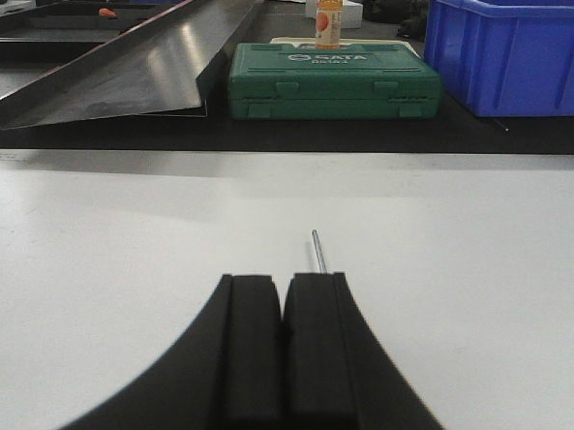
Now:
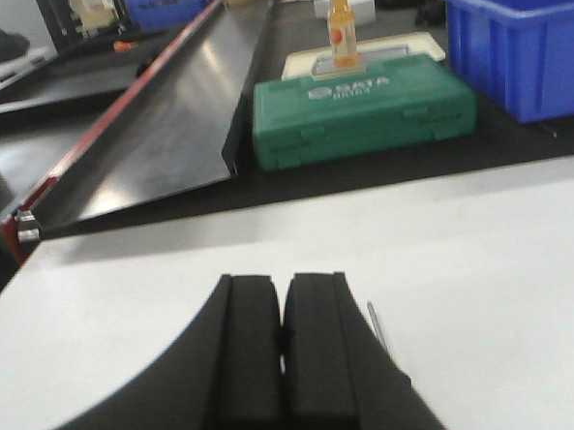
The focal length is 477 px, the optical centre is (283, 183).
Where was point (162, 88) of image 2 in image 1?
[143, 43]
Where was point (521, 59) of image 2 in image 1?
[488, 53]
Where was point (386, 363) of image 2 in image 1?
on the gripper
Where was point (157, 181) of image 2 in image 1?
[126, 104]
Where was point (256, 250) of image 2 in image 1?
[213, 182]
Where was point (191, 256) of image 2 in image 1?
[147, 178]
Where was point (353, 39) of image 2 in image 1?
[338, 29]
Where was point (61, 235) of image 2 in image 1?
[17, 147]
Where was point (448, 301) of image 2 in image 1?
[388, 240]
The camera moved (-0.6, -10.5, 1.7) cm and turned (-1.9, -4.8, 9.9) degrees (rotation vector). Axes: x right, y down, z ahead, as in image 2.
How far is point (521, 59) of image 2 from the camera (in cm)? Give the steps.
Match in image 1: (488, 53)
Lens distortion: small
Without the rotation = (488, 53) rotated by (1.9, 4.8, -9.9) degrees = (511, -8)
Shift in y = -8 - 59 = -67 px
Pixels from centre = -8 - 183 = -191 px
Depth = (focal length * move down - pixels from centre * move ahead) / shift = (477 * (-10.5) - (-191) * 1.7) / (-67) = (-5008.5 - (-324.7)) / (-67) = -4683.8 / (-67) = 69.9 cm
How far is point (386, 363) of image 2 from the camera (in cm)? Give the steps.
Match in image 1: it moves with the camera, so can't triangulate
Depth: about 8.7 cm
